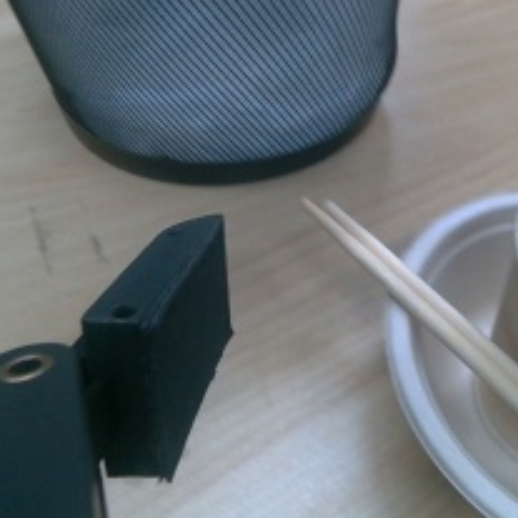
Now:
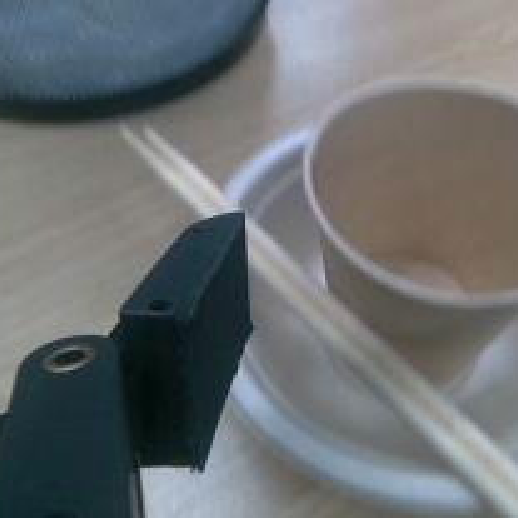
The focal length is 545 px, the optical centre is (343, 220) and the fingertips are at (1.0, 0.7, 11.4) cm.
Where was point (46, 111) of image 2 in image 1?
[195, 173]
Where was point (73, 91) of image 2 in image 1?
[222, 156]
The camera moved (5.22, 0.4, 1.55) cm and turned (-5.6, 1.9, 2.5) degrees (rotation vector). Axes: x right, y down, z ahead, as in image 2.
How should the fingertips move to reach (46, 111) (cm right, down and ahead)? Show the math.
In image 1: (195, 173)
Lens distortion: small
With the camera's turn undone = (195, 173) rotated by (5.6, -1.9, -2.5) degrees = (170, 125)
Parallax in x = 170 - 46 = 124 px
Pixels from centre = 170 - 343 = -173 px
Depth = (focal length * move right - pixels from centre * move ahead) / parallax = (545 * 5.22 - (-173) * 1.55) / 124 = (2844.9 - (-268.15)) / 124 = 3113.05 / 124 = 25.1 cm
Right of the camera = (x - centre x) * depth / focal length = (46 - 343) * 25.1 / 545 = -13.7 cm
Down from the camera = (y - centre y) * depth / focal length = (111 - 220) * 25.1 / 545 = -5.0 cm
Offset = (right, down, depth) - fingertips = (-13.7, -5.0, 25.1) - (1.0, 0.7, 11.4) = (-14.7, -5.7, 13.7) cm
Between the fingers? no
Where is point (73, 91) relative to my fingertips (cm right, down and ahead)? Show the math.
In image 1: (222, 156)
Lens distortion: small
With the camera's turn undone = (222, 156) rotated by (5.6, -1.9, -2.5) degrees = (197, 106)
Parallax in x = 197 - 73 = 124 px
Pixels from centre = 197 - 343 = -146 px
Depth = (focal length * move right - pixels from centre * move ahead) / parallax = (545 * 5.22 - (-146) * 1.55) / 124 = (2844.9 - (-226.3)) / 124 = 3071.2 / 124 = 24.8 cm
Right of the camera = (x - centre x) * depth / focal length = (73 - 343) * 24.8 / 545 = -12.3 cm
Down from the camera = (y - centre y) * depth / focal length = (91 - 220) * 24.8 / 545 = -5.9 cm
Offset = (right, down, depth) - fingertips = (-12.3, -5.9, 24.8) - (1.0, 0.7, 11.4) = (-13.3, -6.6, 13.4) cm
Between the fingers? no
